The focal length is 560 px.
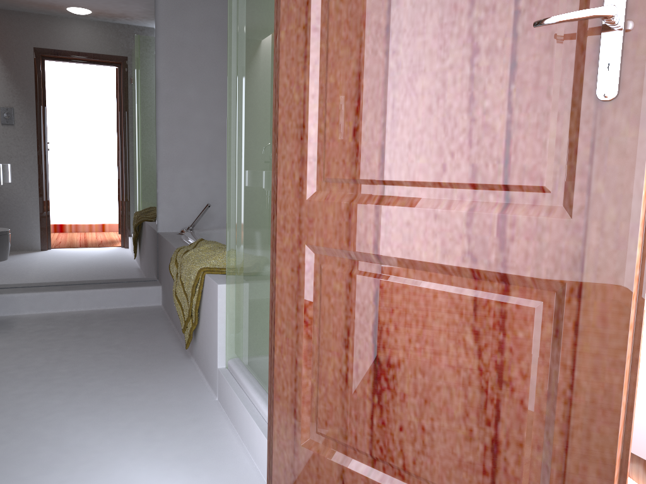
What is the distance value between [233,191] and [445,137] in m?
1.27

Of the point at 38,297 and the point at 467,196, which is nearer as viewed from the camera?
the point at 467,196

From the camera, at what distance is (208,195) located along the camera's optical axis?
3806mm

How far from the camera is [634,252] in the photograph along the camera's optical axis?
73 cm

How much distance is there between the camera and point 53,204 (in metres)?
3.42

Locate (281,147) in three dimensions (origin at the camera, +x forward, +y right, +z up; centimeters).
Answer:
(115, -9, 19)

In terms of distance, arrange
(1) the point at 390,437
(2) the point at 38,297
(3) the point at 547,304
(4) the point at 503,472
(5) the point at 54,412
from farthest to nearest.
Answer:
(2) the point at 38,297 > (5) the point at 54,412 > (1) the point at 390,437 > (4) the point at 503,472 > (3) the point at 547,304

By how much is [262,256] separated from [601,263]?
116 cm

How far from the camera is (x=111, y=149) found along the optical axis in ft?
11.5

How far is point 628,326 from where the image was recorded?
739 millimetres

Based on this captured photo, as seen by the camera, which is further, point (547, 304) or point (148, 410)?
point (148, 410)

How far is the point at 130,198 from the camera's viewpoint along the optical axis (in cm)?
359

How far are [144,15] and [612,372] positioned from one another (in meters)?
3.50

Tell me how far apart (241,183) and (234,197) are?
0.30ft

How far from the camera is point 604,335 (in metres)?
0.76

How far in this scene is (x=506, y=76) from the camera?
0.83m

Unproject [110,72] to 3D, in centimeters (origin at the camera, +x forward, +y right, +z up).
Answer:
(345, -131, 105)

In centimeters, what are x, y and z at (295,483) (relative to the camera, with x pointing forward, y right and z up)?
(119, -6, -52)

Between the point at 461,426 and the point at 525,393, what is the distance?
132 millimetres

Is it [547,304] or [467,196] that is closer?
[547,304]

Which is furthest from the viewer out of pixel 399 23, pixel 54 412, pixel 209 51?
pixel 209 51

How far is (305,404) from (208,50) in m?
3.08

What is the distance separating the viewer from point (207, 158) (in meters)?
3.77
